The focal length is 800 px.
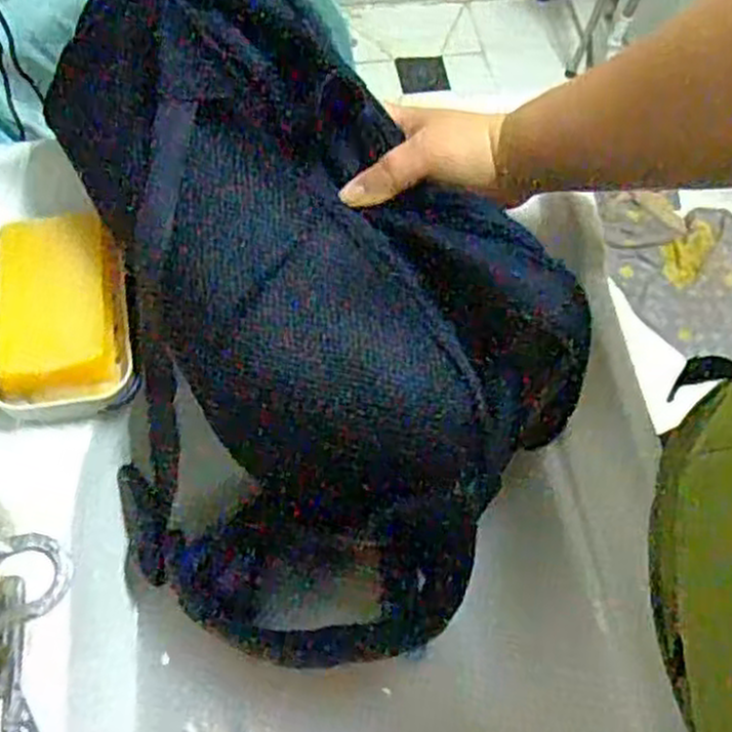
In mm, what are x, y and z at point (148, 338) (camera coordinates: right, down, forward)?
(-141, -17, 507)

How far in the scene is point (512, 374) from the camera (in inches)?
17.98

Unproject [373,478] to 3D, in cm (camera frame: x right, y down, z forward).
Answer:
(0.4, 6.7, 48.8)

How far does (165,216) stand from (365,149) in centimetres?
13.1

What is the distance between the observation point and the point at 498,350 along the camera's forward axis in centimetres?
45.4

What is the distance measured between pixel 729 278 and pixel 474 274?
1.161 metres

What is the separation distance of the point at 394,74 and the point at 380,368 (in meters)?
1.344

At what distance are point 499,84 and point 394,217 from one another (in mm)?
1412

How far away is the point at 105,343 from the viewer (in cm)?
47.6

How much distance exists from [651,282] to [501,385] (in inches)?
42.59

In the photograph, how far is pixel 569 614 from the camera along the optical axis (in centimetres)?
51.0

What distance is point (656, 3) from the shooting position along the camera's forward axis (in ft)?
5.014

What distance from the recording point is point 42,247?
487 mm

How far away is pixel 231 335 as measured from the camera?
1.643 ft

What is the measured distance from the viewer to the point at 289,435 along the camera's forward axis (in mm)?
503

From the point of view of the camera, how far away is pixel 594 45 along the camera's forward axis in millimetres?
1684

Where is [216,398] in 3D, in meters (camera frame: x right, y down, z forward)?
(-0.096, 0.021, 0.508)

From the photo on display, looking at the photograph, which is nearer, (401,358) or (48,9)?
(401,358)

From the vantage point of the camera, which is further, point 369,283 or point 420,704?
point 420,704

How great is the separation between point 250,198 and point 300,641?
263mm
